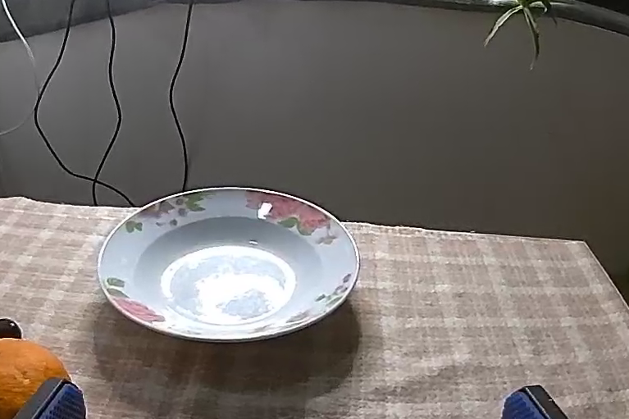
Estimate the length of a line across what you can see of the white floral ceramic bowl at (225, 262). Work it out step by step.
Actual size ≈ 17.7 cm
Opposite edges: (98, 264), (358, 264)
Apparent size = 358 − 98 = 260 px
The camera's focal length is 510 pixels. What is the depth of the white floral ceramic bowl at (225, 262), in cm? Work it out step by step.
Depth = focal length × actual size ÷ apparent size = 510 × 17.7 ÷ 260 = 34.7 cm
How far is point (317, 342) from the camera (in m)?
0.32
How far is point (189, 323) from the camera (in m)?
0.31
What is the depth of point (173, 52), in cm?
63.7
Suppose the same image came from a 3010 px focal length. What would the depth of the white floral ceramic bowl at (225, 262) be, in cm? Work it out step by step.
Depth = focal length × actual size ÷ apparent size = 3010 × 17.7 ÷ 260 = 204.9 cm
